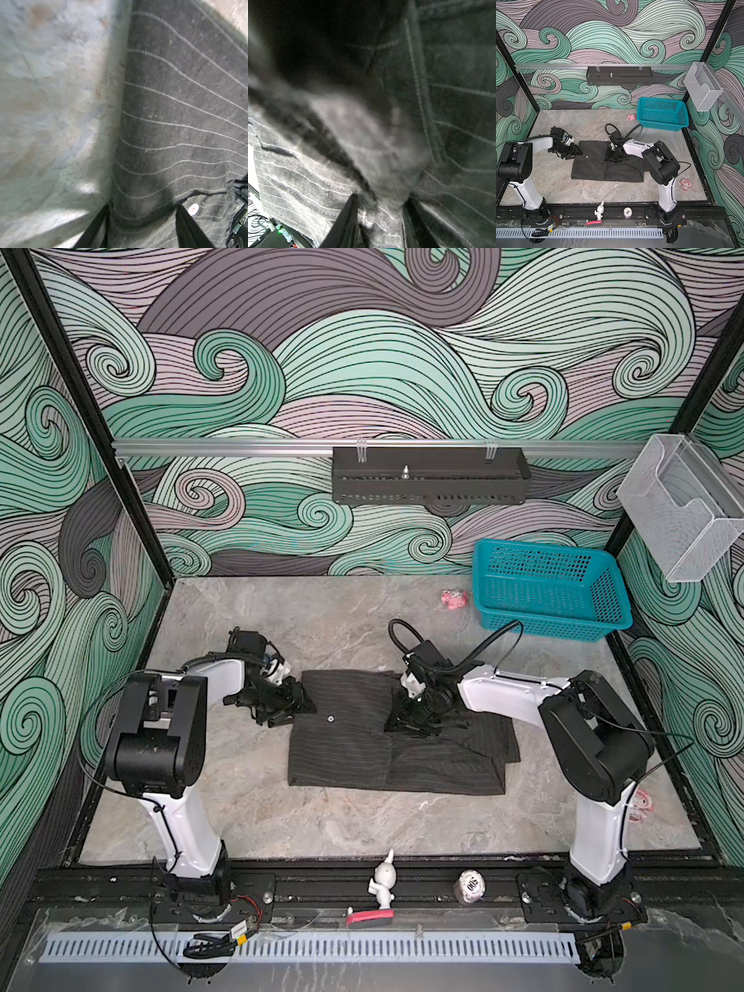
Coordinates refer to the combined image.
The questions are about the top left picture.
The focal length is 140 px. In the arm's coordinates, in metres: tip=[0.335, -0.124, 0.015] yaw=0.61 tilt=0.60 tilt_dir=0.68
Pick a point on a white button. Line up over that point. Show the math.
White button: pixel (193, 209)
Spot straight below the gripper: (140, 211)
Offset right in the picture ≈ 0.049 m
Offset up in the picture ≈ -0.024 m
Picture right, in the arm's axes = (cos(yaw), sin(yaw)) = (cos(0.61), sin(0.61)) = (0.820, 0.573)
Picture up, in the arm's axes = (-sin(yaw), cos(yaw)) = (-0.573, 0.820)
Move = offset right * picture right + offset up * picture up = 0.049 * (0.820, 0.573) + (-0.024) * (-0.573, 0.820) = (0.054, 0.008) m
Target = tip + move = (0.335, -0.124) + (0.054, 0.008) = (0.389, -0.116) m
Length of the move = sqrt(0.054^2 + 0.008^2) = 0.055 m
Already lined up (within 0.02 m)? 0.055 >= 0.02, so no
